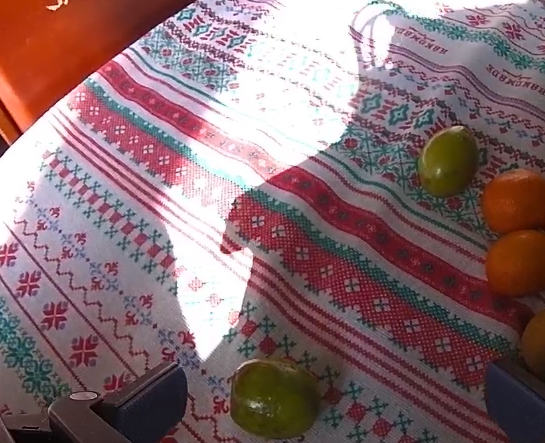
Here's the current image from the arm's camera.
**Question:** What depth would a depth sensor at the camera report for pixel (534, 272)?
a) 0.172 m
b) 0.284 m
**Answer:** a)

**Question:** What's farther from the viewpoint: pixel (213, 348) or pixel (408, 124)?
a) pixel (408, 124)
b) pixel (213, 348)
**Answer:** a)

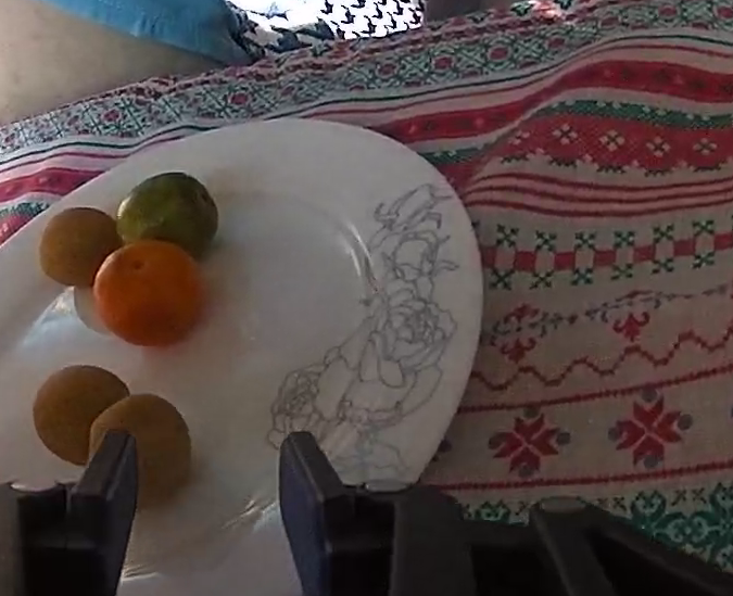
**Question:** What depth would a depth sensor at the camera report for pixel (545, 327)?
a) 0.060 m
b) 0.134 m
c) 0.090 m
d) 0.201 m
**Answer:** d)

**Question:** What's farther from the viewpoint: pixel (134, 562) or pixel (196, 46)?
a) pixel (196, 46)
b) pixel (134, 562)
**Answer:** a)

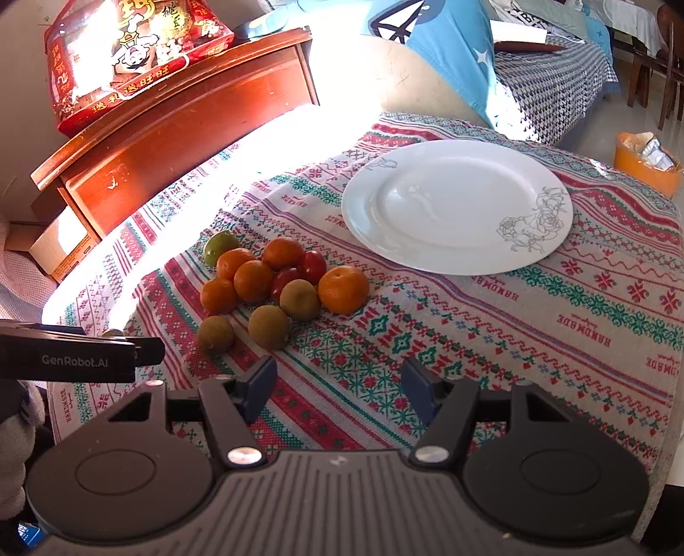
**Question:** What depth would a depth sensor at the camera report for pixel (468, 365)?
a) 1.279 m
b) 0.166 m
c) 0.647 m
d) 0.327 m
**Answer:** b)

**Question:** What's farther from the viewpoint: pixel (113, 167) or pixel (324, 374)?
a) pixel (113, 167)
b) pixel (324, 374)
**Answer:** a)

